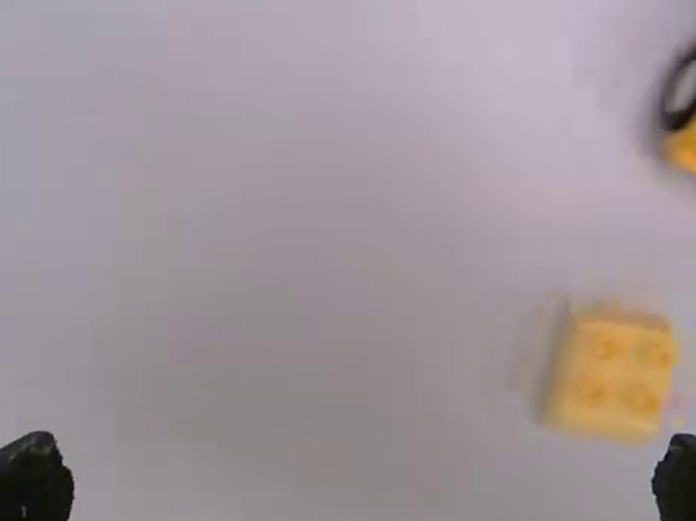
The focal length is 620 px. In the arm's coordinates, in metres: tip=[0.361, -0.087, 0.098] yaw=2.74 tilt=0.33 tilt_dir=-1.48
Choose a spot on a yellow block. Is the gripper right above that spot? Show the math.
Yellow block: pixel (610, 373)
Where the gripper would land: (415, 281)
Error right in the picture ≈ 0.065 m
Error up in the picture ≈ -0.026 m
Picture right, in the arm's axes = (cos(yaw), sin(yaw)) = (cos(2.74), sin(2.74)) = (-0.920, 0.391)
Picture up, in the arm's axes = (-sin(yaw), cos(yaw)) = (-0.391, -0.920)
Move = error right · picture right + error up · picture up = 0.065 · (-0.920, 0.391) + (-0.026) · (-0.391, -0.920) = (-0.050, 0.049) m
New position = tip + move = (0.361, -0.087) + (-0.050, 0.049) = (0.311, -0.038) m
Distance to move = √((-0.050)² + 0.049²) = 0.070 m
Lined up (within 0.02 m)? 0.070 ≥ 0.02, so no
